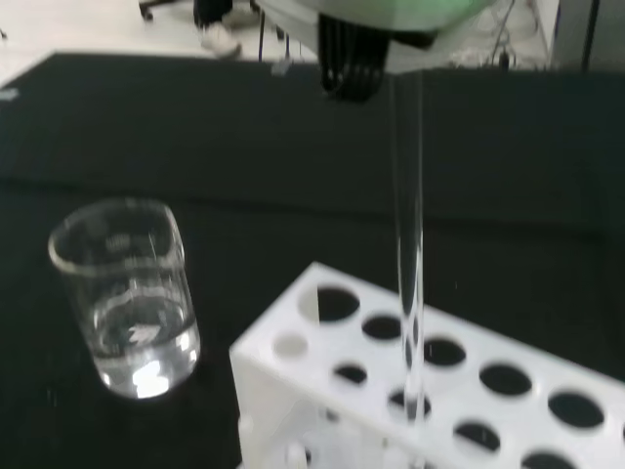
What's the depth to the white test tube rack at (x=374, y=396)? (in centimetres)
Roughly 24.7 centimetres.
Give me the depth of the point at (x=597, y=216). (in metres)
Roughly 0.489 metres.
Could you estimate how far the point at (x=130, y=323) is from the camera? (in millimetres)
Roughly 336 millimetres.
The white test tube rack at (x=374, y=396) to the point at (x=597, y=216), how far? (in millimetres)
Roughly 327 millimetres.
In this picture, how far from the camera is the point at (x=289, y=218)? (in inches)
Roughly 20.0 inches.
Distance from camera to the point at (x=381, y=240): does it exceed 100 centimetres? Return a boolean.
False
